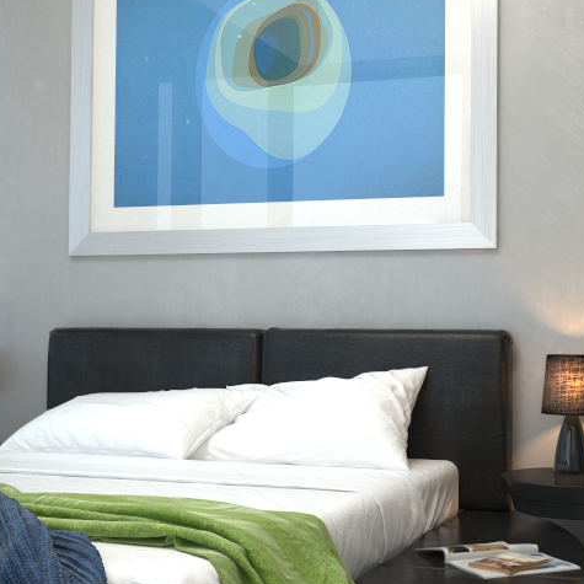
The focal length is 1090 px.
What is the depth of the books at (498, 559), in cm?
302.9
